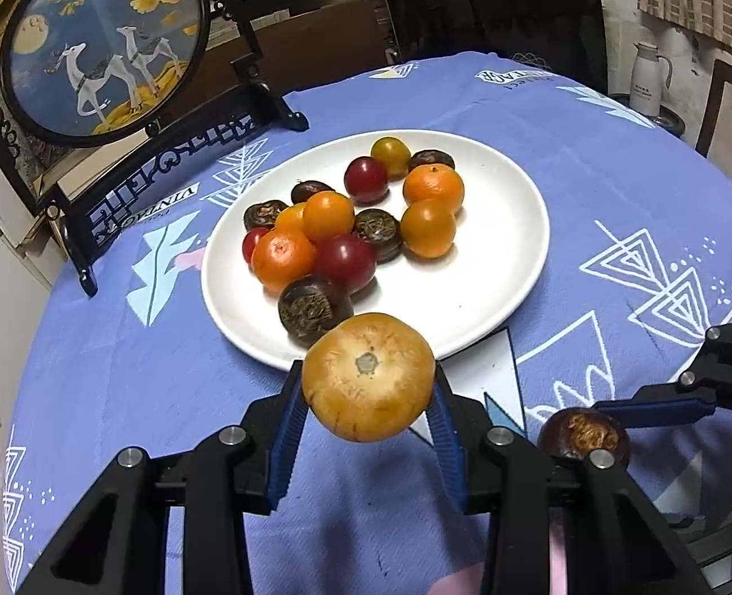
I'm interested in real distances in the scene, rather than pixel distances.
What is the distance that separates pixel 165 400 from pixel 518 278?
0.25m

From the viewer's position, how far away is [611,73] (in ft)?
3.25

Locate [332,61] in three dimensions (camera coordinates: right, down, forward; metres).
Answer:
(-0.115, -0.798, 0.985)

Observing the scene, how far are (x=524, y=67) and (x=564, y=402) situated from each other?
58.9 cm

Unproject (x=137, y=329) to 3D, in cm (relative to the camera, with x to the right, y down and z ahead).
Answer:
(-21.3, 3.1, 27.3)

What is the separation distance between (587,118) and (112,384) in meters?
0.58

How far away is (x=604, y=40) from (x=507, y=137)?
4.609ft

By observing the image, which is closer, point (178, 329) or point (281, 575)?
point (281, 575)

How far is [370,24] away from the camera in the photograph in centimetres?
91.3

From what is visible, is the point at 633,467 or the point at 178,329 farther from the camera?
the point at 178,329

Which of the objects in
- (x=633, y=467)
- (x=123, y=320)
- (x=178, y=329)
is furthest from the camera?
(x=123, y=320)

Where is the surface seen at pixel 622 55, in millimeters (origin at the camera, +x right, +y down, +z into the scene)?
(1061, -977, 864)

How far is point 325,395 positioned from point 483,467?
4.8cm

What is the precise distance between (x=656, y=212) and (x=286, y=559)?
0.37m

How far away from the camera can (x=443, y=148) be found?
29.5cm

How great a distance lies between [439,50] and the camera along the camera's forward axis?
953mm

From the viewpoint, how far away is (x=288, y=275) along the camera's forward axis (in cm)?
22.1

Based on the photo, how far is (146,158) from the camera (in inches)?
14.97

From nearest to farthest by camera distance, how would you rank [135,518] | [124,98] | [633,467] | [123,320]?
[135,518], [633,467], [123,320], [124,98]

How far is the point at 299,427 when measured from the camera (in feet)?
0.33

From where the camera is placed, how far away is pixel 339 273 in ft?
0.67

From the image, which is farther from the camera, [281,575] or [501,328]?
[501,328]

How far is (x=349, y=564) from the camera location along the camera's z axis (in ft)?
0.44
